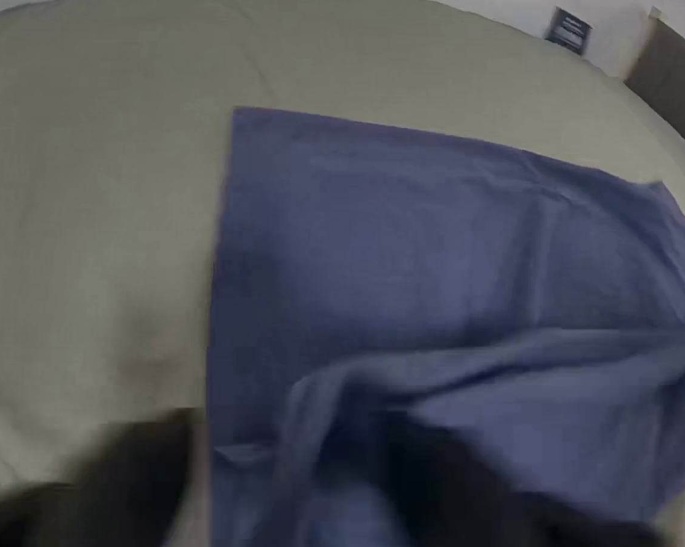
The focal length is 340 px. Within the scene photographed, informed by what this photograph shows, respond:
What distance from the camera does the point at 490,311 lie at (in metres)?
0.200

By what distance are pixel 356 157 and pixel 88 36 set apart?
1.451ft

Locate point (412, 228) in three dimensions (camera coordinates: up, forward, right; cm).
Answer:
(2.8, 21.6, 4.5)

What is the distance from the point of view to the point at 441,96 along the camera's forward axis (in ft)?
1.107

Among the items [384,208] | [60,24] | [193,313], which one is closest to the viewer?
[193,313]

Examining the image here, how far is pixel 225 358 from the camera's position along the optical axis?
0.505 ft

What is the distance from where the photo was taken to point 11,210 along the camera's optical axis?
0.160 meters

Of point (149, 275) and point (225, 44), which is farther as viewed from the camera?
point (225, 44)

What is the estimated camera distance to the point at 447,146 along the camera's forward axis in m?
0.267

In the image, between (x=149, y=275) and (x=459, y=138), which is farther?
(x=459, y=138)

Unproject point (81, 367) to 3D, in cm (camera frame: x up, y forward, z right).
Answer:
(-4.9, 13.2, -12.8)

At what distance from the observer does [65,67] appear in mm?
257

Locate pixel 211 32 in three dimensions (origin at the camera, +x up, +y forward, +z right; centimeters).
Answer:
(30.3, 33.5, -15.2)

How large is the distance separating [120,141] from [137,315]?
0.150m

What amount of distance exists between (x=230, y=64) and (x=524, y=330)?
34.7cm

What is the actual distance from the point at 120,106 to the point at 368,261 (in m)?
0.249

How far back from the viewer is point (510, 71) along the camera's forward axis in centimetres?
46.6

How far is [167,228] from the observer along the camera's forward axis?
18.2cm

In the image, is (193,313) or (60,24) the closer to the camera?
(193,313)

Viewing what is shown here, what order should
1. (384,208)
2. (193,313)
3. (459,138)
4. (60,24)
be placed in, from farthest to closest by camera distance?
(60,24)
(459,138)
(384,208)
(193,313)

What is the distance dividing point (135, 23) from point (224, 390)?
0.513 meters

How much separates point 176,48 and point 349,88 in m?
0.206

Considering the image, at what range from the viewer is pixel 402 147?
25.3 cm
